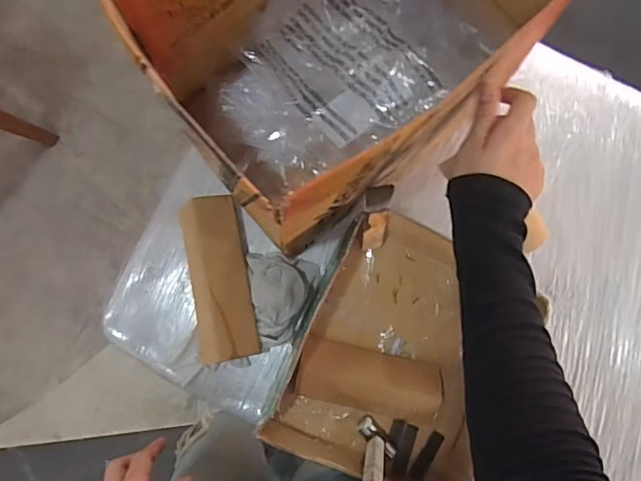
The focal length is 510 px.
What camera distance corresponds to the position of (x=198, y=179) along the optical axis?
0.635m

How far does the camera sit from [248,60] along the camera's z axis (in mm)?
604

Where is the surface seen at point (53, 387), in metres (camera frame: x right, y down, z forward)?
(-0.676, 0.372, 1.291)

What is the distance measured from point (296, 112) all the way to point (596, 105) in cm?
40.3

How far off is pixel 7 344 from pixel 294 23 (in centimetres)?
111.9

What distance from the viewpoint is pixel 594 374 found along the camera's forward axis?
1.964 ft

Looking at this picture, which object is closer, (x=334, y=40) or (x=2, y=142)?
(x=334, y=40)

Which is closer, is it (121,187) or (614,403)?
(614,403)

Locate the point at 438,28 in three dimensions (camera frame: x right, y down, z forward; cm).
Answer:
(14.2, -25.6, 61.4)

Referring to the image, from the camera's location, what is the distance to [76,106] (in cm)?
147.2

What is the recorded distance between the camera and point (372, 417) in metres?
0.574

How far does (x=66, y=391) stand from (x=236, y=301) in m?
0.969

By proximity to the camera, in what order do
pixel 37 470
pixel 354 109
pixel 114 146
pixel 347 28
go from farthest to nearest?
1. pixel 114 146
2. pixel 37 470
3. pixel 347 28
4. pixel 354 109

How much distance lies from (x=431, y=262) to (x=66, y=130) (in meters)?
1.190

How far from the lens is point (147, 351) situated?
596mm

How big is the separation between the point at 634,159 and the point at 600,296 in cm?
19.2

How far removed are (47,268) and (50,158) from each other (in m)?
0.291

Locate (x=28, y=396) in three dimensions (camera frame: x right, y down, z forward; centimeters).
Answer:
(-73.0, 39.1, 127.3)

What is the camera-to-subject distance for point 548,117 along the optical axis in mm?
665

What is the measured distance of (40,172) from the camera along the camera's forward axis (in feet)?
4.341

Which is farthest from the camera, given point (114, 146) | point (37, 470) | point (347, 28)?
point (114, 146)

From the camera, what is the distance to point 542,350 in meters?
0.385

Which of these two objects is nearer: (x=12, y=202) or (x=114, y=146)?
(x=12, y=202)
